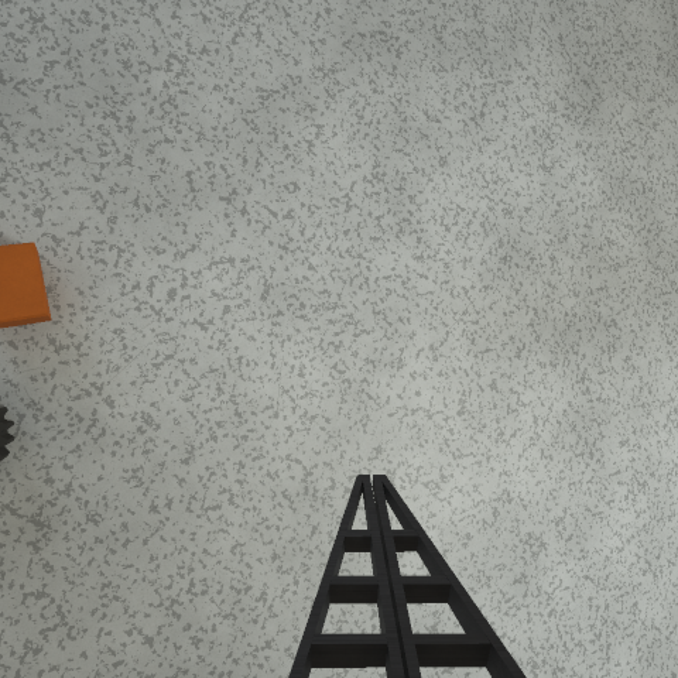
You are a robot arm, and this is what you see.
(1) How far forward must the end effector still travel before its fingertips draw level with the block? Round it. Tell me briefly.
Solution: 10 cm along the approach axis.
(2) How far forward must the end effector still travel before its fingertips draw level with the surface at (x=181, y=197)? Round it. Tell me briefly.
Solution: 17 cm along the approach axis.
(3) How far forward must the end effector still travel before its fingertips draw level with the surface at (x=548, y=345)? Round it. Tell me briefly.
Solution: 21 cm along the approach axis.
